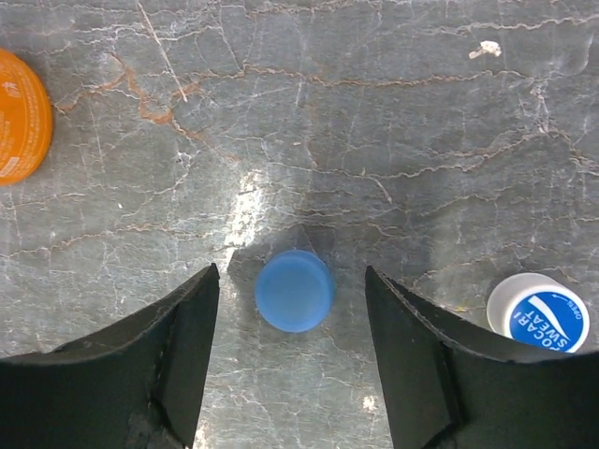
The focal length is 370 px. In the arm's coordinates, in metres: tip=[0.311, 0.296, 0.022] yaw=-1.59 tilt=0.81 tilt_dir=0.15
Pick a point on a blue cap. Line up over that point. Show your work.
Blue cap: pixel (294, 290)
Going straight down, the gripper lands at: (292, 276)
Offset right in the image ≈ 0.000 m
Offset up in the image ≈ -0.006 m
Image right, in the arm's axes = (cos(yaw), sin(yaw)) = (cos(-1.59), sin(-1.59)) = (-0.019, -1.000)
Image up, in the arm's axes = (-sin(yaw), cos(yaw)) = (1.000, -0.019)
Move = offset right × image right + offset up × image up = 0.000 × (-0.019, -1.000) + (-0.006) × (1.000, -0.019) = (-0.006, 0.000) m
Target = tip + move = (0.311, 0.296) + (-0.006, 0.000) = (0.305, 0.296) m
Length of the move = √((-0.006)² + 0.000²) = 0.006 m
Lined up already (within 0.02 m)? 0.006 < 0.02, so yes
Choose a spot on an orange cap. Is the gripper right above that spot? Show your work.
Orange cap: pixel (25, 112)
Going straight down, the gripper lands at: (292, 276)
Offset right in the image ≈ -0.111 m
Offset up in the image ≈ 0.068 m
Image right, in the arm's axes = (cos(yaw), sin(yaw)) = (cos(-1.59), sin(-1.59)) = (-0.019, -1.000)
Image up, in the arm's axes = (-sin(yaw), cos(yaw)) = (1.000, -0.019)
Move = offset right × image right + offset up × image up = -0.111 × (-0.019, -1.000) + 0.068 × (1.000, -0.019) = (0.070, 0.110) m
Target = tip + move = (0.311, 0.296) + (0.070, 0.110) = (0.381, 0.406) m
Length of the move = √(0.070² + 0.110²) = 0.130 m
Lined up (within 0.02 m)? 0.130 ≥ 0.02, so no
